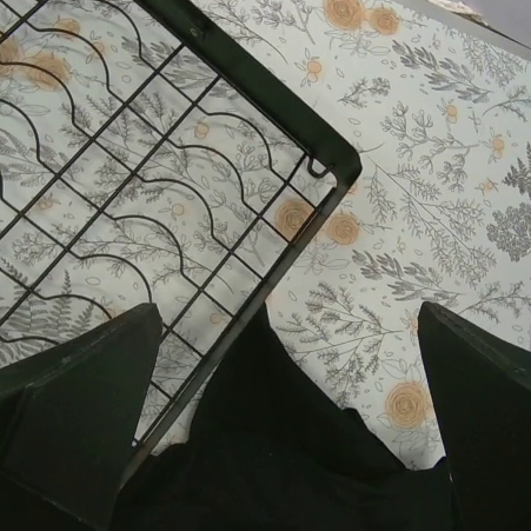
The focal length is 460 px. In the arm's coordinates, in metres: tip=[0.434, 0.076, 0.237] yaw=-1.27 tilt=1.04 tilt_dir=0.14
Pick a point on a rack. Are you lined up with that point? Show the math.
Rack: pixel (112, 160)
Spot straight below the gripper: (218, 318)
Error right in the picture ≈ -0.085 m
Error up in the picture ≈ 0.118 m
Picture right, in the arm's axes = (cos(yaw), sin(yaw)) = (cos(-1.27), sin(-1.27)) = (0.296, -0.955)
Picture up, in the arm's axes = (-sin(yaw), cos(yaw)) = (0.955, 0.296)
Move = error right × picture right + error up × picture up = -0.085 × (0.296, -0.955) + 0.118 × (0.955, 0.296) = (0.088, 0.116) m
New position = tip + move = (0.434, 0.076) + (0.088, 0.116) = (0.522, 0.192) m
Length of the move = √(0.088² + 0.116²) = 0.146 m
Lined up (within 0.02 m)? 0.146 ≥ 0.02, so no
